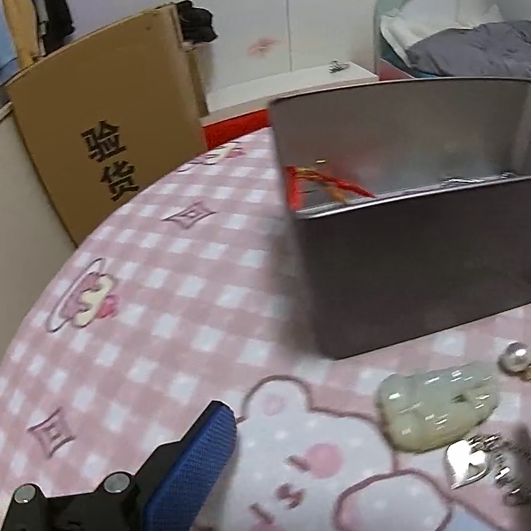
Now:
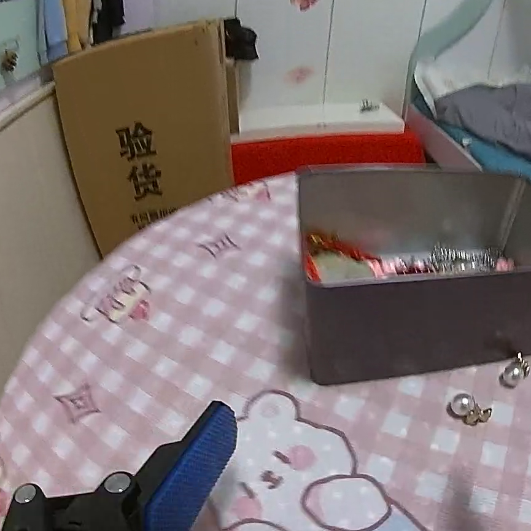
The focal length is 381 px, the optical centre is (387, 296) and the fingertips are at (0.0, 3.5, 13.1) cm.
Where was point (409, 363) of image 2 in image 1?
[440, 313]
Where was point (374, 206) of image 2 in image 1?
[366, 131]
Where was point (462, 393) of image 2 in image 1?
[514, 343]
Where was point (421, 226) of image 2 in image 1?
[423, 150]
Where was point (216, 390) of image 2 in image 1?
[204, 387]
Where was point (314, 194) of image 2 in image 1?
[291, 120]
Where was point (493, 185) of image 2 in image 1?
[502, 91]
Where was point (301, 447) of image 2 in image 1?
[321, 446]
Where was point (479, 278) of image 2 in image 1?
[507, 186]
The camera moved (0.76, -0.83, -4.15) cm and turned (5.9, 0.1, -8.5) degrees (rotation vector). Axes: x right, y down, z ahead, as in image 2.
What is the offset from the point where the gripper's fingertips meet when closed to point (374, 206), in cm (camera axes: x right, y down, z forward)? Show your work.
In image 1: (366, 131)
Lens distortion: too large to triangulate
Depth by eye: about 21.8 cm
Right of the camera = (x - centre x) * depth / focal length = (374 - 387) * 21.8 / 381 = -0.7 cm
Down from the camera = (y - centre y) * depth / focal length = (206 - 296) * 21.8 / 381 = -5.1 cm
From the fingertips = (right, down, depth) - fingertips = (-0.7, -5.1, 21.8) - (0.0, 3.5, 13.1) = (-0.7, -8.6, 8.7) cm
Would closing now pinch that exact spot? no
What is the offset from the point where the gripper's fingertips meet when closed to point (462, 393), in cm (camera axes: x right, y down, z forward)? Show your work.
In image 1: (514, 343)
Lens distortion: small
Corrected for the turn = (514, 343) rotated by (-5.9, -0.1, 8.5) degrees = (504, 402)
Shift in x = 504 - 462 = 42 px
Pixels from centre = 504 - 387 = 117 px
Depth = (focal length * move right - pixels from centre * move ahead) / shift = (381 * 0.76 - 117 * (-4.15)) / 42 = (289.56 - (-485.55)) / 42 = 775.11 / 42 = 18.5 cm
Right of the camera: about 3.8 cm
Down from the camera: about 4.9 cm
From the fingertips = (right, down, depth) - fingertips = (3.8, 4.9, 18.5) - (0.0, 3.5, 13.1) = (3.8, 1.4, 5.4) cm
Would closing now pinch that exact spot? no
